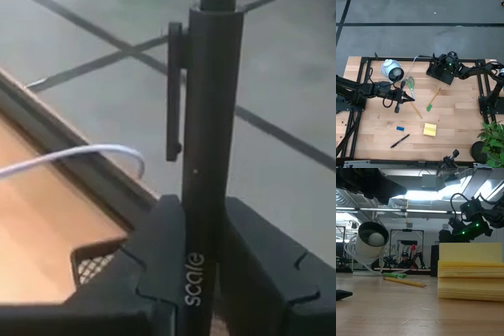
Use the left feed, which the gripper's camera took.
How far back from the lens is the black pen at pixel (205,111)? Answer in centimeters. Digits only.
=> 8.9
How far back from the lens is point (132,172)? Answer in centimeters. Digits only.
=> 29.5
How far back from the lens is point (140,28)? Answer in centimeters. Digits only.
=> 227.5
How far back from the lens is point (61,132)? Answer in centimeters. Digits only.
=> 30.4
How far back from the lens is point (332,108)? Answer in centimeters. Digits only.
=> 187.2
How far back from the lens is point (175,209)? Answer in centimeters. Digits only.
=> 9.4
